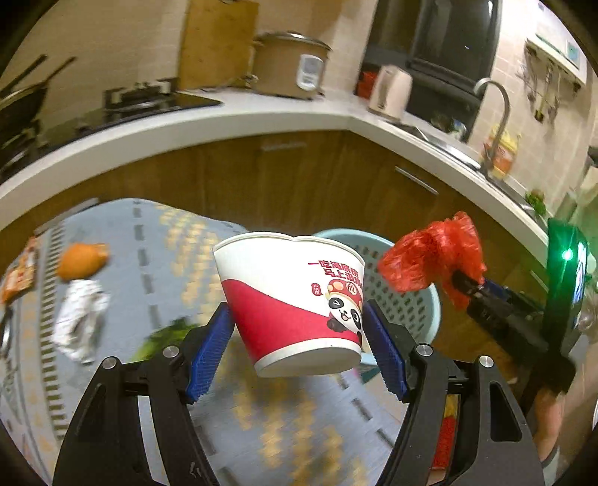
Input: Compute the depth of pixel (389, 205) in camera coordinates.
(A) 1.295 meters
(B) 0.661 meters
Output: B
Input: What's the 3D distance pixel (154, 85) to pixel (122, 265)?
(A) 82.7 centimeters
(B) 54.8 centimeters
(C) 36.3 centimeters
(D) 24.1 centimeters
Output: B
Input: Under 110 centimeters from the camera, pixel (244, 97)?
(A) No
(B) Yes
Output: B
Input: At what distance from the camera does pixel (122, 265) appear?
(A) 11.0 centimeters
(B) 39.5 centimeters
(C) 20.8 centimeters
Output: C
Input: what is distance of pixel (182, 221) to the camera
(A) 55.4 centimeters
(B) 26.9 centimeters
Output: B
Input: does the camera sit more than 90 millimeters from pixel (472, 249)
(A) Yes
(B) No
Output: A
